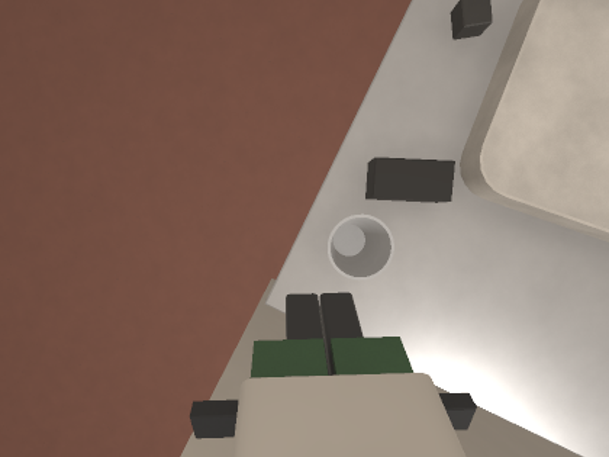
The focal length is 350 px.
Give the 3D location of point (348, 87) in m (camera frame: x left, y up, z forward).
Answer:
(-0.146, 0.469, 1.193)

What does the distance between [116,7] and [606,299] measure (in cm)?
150.0

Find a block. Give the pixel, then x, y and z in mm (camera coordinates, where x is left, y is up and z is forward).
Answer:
[409, 180], at (-115, 52, 389)

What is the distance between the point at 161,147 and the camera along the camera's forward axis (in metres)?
1.202

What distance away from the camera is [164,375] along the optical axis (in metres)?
1.239

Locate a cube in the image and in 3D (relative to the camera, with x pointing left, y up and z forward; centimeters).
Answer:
(471, 16), at (-18.1, 22.9, 39.6)

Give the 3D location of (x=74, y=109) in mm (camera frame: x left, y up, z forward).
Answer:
(799, 412, 1197)

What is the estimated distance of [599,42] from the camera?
0.425 m

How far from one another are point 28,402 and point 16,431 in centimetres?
13.1

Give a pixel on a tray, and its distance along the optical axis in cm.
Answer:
(579,108), 42.8 cm

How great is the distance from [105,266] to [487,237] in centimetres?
123.6

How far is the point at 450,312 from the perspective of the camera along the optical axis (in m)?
0.442

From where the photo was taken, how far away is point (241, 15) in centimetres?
118.3

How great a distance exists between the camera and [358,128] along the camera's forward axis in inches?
17.02

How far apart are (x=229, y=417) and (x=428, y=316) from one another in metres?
0.390

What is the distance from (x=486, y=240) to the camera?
0.438 metres

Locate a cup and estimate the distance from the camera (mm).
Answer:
(360, 247), 435 mm

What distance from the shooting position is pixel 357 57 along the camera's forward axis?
3.900 ft
